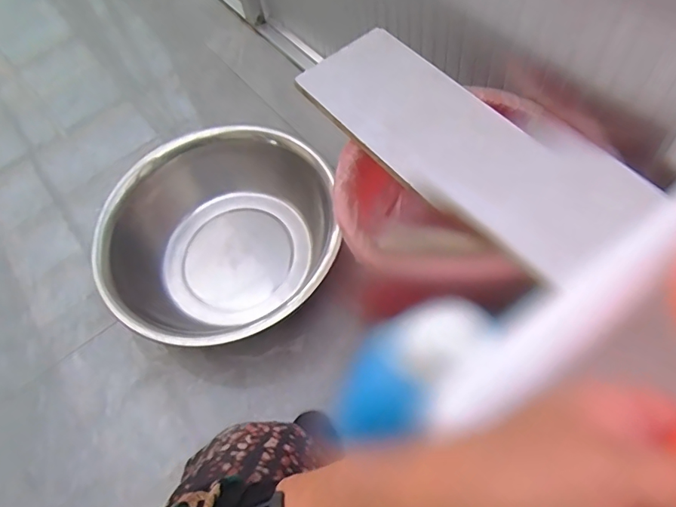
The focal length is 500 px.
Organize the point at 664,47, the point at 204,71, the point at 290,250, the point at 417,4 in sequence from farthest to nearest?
the point at 204,71
the point at 290,250
the point at 417,4
the point at 664,47

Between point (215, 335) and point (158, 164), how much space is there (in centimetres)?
38.7

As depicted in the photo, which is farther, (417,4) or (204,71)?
(204,71)

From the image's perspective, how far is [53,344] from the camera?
92.2 centimetres

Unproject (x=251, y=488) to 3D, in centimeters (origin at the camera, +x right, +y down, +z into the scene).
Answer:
(-4.7, 12.7, 26.8)

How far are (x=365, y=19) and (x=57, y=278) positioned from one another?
0.756 metres

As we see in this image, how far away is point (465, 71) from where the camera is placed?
30.53 inches

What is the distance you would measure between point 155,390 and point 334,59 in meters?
0.611

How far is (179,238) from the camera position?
0.978 m

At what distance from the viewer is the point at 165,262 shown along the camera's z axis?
0.960m

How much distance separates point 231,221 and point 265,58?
1.563 ft

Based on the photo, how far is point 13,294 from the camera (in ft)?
3.161

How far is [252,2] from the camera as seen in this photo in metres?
1.266

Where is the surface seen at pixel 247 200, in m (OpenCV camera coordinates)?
(-0.181, -0.107, 0.996)

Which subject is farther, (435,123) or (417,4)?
(417,4)

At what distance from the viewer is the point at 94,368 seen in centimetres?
87.2

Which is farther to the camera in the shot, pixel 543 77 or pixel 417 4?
pixel 417 4

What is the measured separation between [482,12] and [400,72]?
0.130 meters

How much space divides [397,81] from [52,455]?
2.502 feet

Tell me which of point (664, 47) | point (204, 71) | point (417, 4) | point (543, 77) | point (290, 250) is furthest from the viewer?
point (204, 71)

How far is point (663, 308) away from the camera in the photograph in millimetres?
368

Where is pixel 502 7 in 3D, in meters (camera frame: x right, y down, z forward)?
(0.211, -0.315, 0.633)

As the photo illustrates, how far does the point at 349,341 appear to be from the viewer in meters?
0.875
